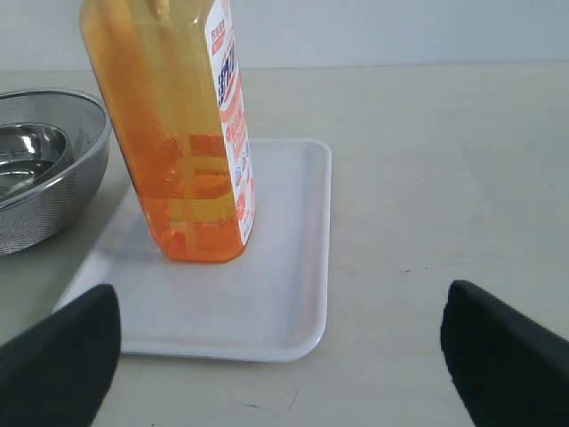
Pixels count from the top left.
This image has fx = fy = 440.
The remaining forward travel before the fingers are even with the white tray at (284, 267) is 20.9 centimetres.
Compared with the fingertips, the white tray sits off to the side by 0.5 centimetres right.
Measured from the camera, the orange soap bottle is 29.6 centimetres away.
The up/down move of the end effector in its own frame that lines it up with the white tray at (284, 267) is 10.7 centimetres down.
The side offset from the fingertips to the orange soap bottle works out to 6.8 centimetres left.
